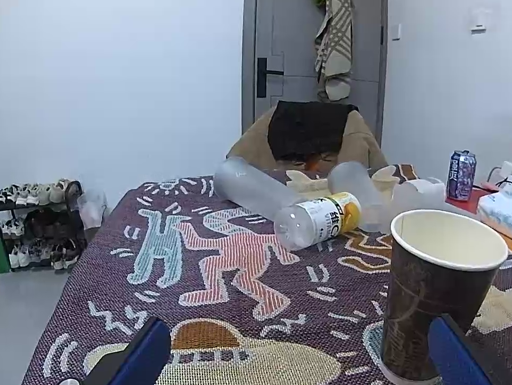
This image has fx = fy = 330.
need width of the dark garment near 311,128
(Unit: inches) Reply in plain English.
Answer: In reality, the dark garment near 311,128 is 11.0 in wide.
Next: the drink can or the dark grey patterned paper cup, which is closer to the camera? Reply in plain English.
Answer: Comparing how far the drink can and the dark grey patterned paper cup are from the camera, the nearer is the dark grey patterned paper cup.
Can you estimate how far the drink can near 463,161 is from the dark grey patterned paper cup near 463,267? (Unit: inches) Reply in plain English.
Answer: The actual distance between the dark grey patterned paper cup near 463,267 and the drink can near 463,161 is close to 23.3 in.
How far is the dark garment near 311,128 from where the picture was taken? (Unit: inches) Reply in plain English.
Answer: From the lens, the dark garment near 311,128 is about 45.2 in away.
